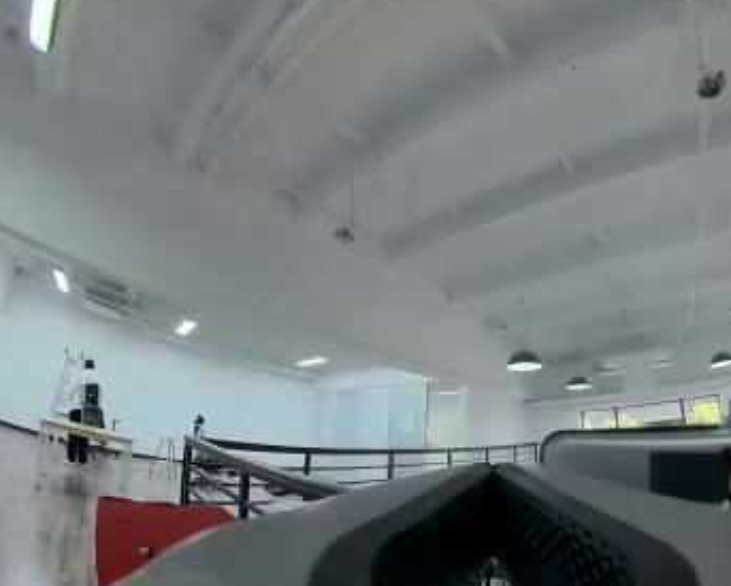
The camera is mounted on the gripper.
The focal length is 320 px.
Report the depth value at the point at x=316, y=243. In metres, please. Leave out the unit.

3.843

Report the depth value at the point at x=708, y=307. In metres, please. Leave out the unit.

3.401

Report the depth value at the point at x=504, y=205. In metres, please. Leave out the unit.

3.087

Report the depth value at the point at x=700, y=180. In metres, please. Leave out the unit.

1.982

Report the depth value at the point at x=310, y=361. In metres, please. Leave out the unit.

6.855

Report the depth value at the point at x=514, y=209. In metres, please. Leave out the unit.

2.987

